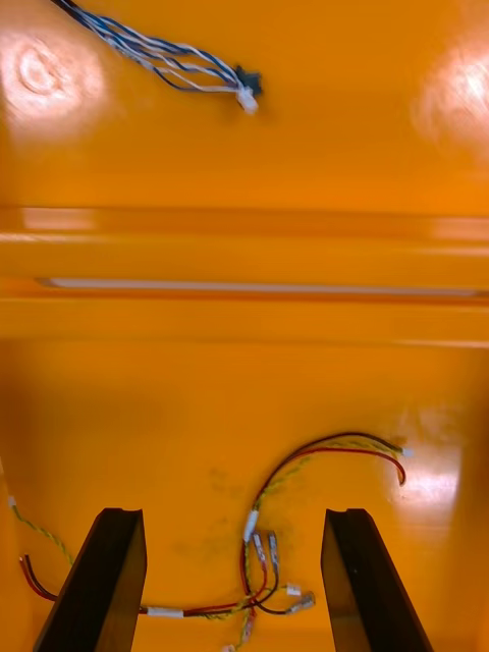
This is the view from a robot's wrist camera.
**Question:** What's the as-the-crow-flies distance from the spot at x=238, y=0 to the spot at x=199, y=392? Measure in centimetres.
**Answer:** The distance is about 17.4 centimetres.

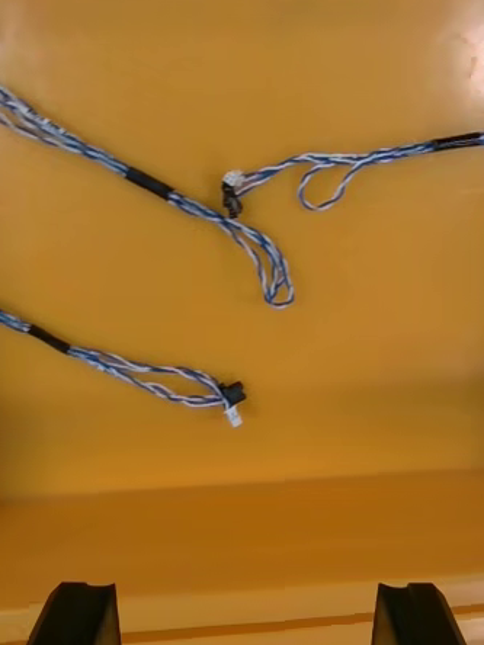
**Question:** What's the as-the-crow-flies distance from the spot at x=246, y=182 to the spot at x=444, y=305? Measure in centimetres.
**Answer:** The distance is about 10.2 centimetres.

